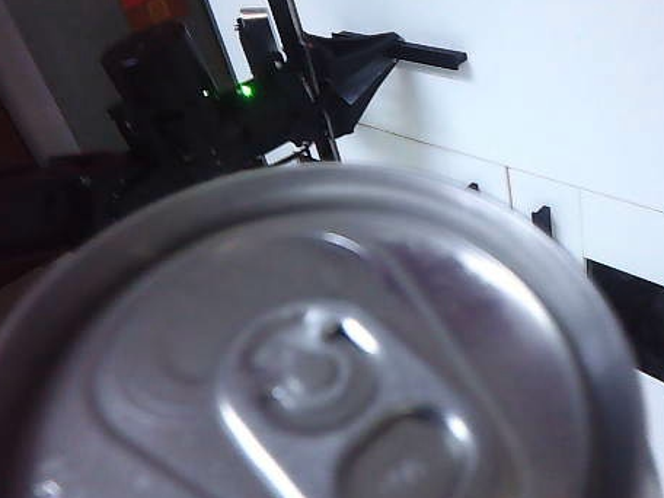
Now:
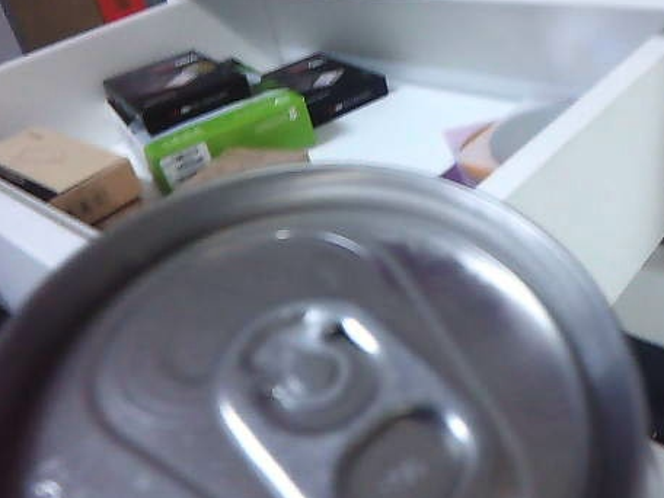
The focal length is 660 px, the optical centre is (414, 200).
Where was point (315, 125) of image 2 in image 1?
hidden
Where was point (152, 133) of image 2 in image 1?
hidden
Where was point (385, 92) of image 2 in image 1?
hidden
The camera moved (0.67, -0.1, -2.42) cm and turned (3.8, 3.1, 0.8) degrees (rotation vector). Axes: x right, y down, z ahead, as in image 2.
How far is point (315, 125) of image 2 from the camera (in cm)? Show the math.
Same point in image 1: hidden, so can't triangulate
Depth ≈ 65.0 cm
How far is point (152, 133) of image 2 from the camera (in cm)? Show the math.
Same point in image 1: hidden, so can't triangulate
Depth ≈ 56.6 cm
